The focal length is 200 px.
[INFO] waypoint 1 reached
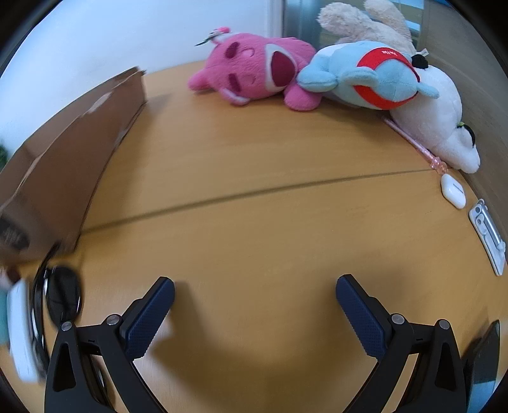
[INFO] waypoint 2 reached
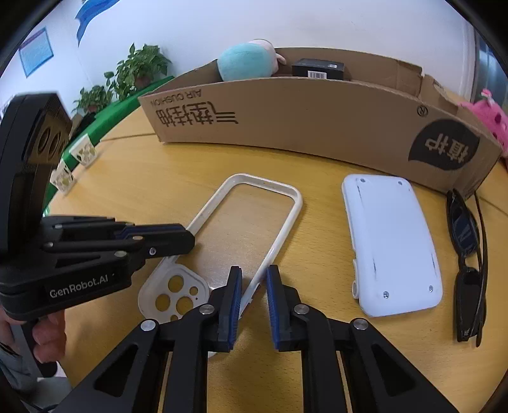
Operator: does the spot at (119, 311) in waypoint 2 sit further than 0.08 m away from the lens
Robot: yes
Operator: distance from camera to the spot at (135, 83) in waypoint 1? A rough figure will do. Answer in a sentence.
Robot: I'd estimate 0.23 m.
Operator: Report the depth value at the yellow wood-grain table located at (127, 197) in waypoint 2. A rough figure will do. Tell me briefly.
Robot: Close to 0.20 m.
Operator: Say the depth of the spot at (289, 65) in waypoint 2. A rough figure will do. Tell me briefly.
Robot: About 0.34 m.
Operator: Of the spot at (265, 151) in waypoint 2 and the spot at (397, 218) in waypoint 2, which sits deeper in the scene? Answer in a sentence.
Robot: The spot at (265, 151) in waypoint 2 is deeper.
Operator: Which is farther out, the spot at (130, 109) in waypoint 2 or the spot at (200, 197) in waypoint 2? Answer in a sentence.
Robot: The spot at (130, 109) in waypoint 2 is further away.
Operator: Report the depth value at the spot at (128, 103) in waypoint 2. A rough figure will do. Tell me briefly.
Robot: Somewhere near 0.77 m.
